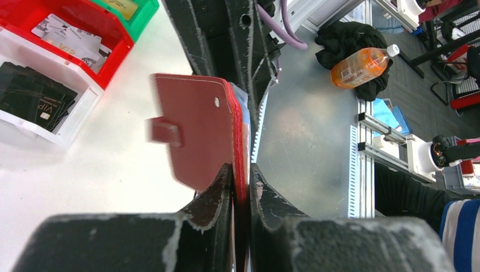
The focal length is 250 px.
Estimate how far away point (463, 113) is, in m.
3.65
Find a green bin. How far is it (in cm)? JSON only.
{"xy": [135, 25], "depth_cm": 49.0}
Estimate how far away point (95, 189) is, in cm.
42.5
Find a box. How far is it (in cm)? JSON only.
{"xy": [22, 12], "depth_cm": 41.1}
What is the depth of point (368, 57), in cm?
71.6
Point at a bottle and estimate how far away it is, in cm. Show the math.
Pixel: (364, 65)
Opposite edges: (358, 50), (372, 79)
Span in pixels = √((372 - 358)² + (79 - 50)²) = 32 px
Actual span ≈ 9.8 cm
Distance = focal length × actual span / span in pixels = 250 × 9.8 / 32 = 76.6 cm
